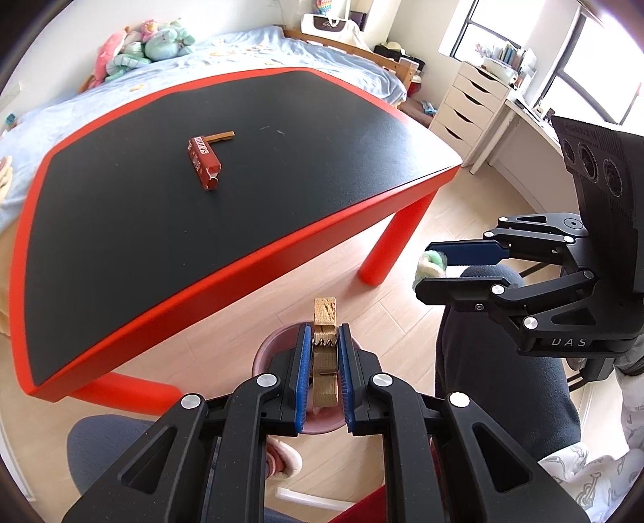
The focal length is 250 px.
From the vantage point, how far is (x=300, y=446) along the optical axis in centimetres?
49.3

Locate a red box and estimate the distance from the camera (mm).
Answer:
(203, 161), 216 mm

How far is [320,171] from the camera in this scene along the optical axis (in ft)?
0.854

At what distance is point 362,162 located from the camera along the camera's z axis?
0.286 metres

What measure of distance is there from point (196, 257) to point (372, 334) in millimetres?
583

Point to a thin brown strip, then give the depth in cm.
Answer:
(220, 137), 26.0 cm

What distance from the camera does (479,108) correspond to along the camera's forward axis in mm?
1015

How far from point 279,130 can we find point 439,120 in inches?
59.09

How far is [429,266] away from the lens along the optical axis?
0.449 ft

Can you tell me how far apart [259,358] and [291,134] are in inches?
13.92

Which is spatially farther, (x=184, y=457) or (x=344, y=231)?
(x=344, y=231)

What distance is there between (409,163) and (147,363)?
73.2 cm

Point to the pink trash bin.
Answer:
(273,348)

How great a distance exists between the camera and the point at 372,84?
727 mm

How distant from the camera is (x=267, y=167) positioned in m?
0.248

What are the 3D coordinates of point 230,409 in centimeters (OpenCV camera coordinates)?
(-2.8, 4.1, 6.2)

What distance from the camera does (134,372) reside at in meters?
0.476

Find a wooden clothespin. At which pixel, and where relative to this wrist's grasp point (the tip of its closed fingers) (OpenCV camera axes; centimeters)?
(324, 322), offset (0.0, -1.0, -0.6)

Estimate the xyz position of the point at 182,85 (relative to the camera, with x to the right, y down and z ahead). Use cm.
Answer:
(-31.4, -41.2, 35.9)

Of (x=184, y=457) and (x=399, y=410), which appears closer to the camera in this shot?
(x=184, y=457)
